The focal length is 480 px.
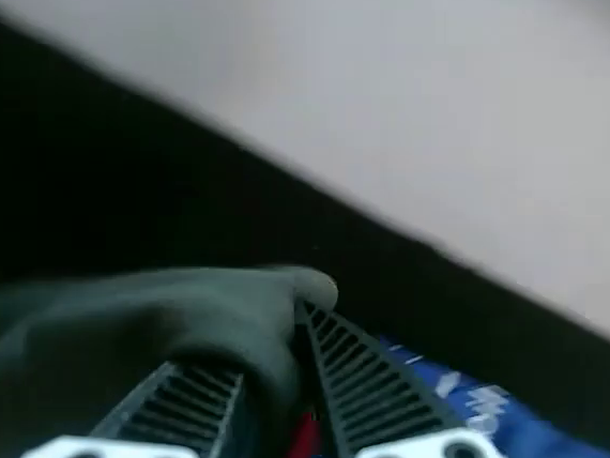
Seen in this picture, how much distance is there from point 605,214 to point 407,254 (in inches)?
6.75

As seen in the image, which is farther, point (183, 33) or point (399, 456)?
point (183, 33)

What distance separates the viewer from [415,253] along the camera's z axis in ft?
1.346

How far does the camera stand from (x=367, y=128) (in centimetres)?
40.2

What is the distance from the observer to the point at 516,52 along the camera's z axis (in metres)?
0.367

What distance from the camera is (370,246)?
40.0 centimetres

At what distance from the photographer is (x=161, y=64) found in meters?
0.402

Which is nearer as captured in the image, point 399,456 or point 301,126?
point 399,456

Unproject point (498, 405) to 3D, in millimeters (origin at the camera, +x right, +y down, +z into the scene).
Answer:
(117, 107, 289)

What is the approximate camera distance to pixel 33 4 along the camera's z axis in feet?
1.308

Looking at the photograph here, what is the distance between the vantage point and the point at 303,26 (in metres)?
0.380

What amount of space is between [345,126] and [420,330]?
0.177m

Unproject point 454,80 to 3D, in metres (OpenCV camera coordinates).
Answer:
(0.118, -0.117, 0.380)

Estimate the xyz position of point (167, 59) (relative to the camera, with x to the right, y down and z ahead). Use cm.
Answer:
(-11.2, -13.8, 40.0)

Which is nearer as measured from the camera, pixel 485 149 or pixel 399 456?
pixel 399 456

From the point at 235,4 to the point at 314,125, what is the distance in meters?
0.109

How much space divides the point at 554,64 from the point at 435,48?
0.092m

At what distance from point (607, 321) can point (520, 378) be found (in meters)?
0.126

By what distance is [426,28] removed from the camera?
0.367m

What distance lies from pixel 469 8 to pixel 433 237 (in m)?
0.187

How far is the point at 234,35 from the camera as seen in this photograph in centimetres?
38.7
